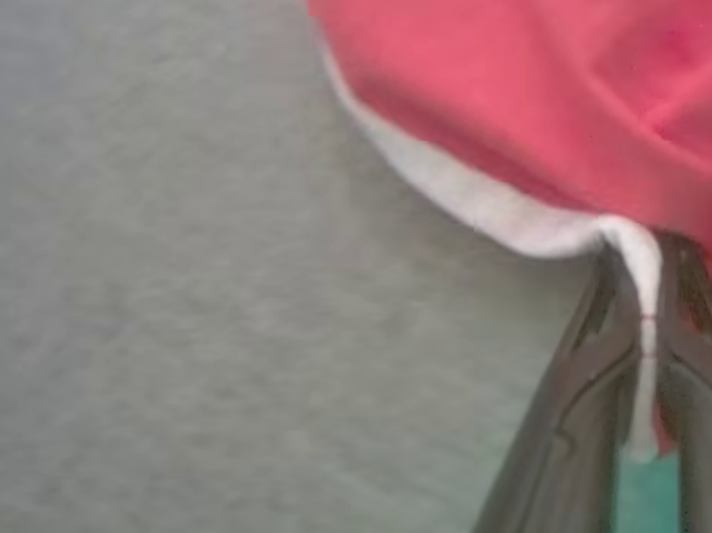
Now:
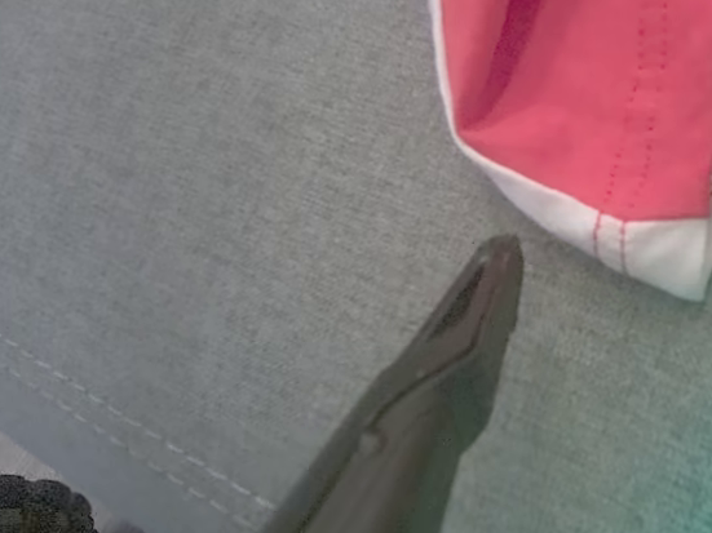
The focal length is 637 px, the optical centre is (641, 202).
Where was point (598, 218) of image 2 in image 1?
moved
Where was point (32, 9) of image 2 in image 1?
out of view
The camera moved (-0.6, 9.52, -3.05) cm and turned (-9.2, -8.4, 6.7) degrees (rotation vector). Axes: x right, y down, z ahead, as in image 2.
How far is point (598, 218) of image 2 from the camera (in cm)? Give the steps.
Same point in image 1: it moved, so can't triangulate
Depth ≈ 9.9 cm
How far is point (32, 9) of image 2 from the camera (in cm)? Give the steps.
Same point in image 1: out of view, so can't triangulate
Depth ≈ 16.0 cm
